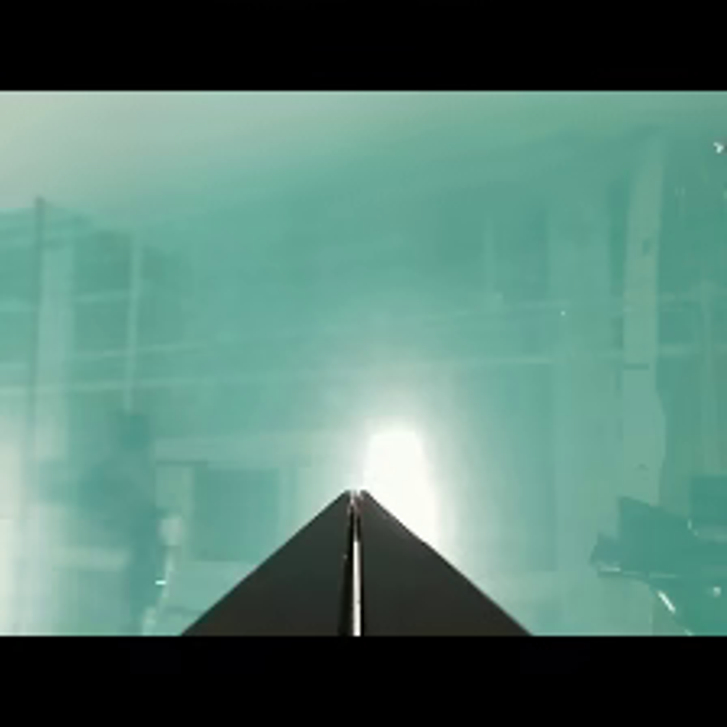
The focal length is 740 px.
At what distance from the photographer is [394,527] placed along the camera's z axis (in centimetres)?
14.3

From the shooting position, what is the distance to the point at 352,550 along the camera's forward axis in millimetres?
142

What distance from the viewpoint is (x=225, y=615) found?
108 millimetres

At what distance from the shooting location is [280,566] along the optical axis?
0.12m

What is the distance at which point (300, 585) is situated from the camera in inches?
4.63

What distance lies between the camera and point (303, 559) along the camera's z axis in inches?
5.03
